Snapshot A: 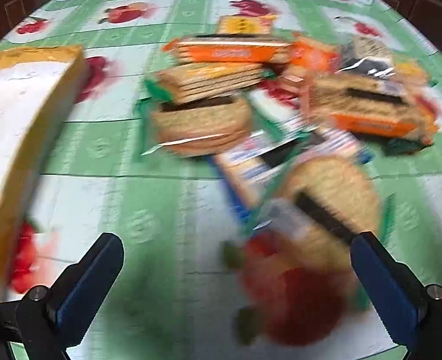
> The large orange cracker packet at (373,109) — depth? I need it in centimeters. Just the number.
18.2
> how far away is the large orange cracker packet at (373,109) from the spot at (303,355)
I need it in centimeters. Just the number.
18.1
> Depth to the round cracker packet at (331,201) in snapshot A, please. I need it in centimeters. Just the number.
14.7
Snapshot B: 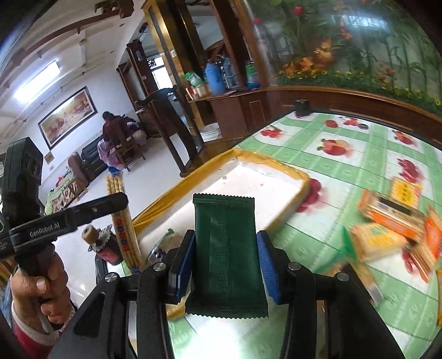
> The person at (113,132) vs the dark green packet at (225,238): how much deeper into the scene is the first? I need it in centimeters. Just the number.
226.0
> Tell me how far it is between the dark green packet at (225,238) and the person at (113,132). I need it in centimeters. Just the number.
314.9
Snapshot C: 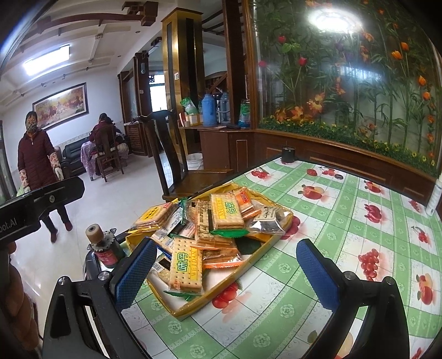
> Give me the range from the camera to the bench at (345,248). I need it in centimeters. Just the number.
26.3
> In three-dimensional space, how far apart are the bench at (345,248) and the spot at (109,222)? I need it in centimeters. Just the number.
203.2
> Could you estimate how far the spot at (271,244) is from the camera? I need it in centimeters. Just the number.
28.8
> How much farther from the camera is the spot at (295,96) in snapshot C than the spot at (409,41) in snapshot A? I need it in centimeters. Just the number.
77.6
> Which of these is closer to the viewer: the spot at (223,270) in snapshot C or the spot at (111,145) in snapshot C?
spot at (223,270) in snapshot C
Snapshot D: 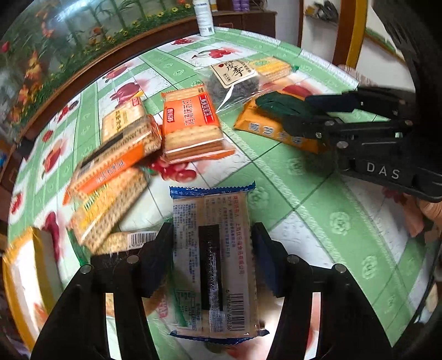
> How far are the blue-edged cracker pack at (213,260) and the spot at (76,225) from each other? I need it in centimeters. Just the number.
12.0
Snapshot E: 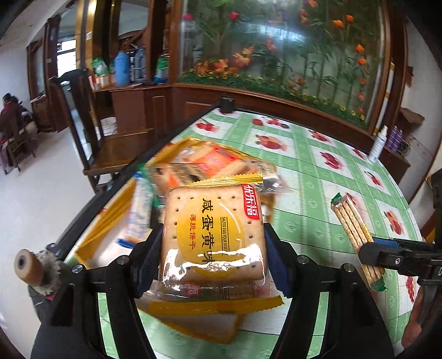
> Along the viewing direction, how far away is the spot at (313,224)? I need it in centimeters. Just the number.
24.1
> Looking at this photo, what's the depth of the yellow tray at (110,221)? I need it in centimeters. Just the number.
18.2
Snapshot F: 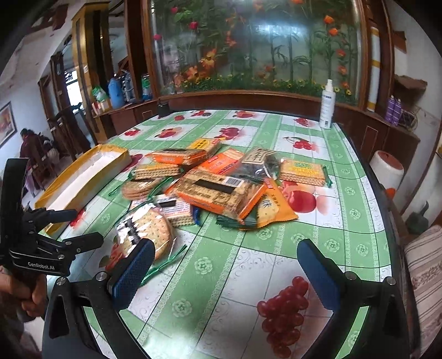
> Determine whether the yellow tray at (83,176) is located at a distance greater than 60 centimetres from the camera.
No
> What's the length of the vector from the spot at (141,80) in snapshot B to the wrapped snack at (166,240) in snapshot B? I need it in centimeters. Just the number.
379.4
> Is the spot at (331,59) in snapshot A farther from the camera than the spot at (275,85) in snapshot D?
Yes
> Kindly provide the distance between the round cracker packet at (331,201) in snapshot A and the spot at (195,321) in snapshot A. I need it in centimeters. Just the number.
10.4
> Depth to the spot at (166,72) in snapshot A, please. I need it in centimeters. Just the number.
20.5
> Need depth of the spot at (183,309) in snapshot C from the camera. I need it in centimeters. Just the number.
17.5
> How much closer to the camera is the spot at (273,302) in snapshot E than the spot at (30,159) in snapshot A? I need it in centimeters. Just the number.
9.0
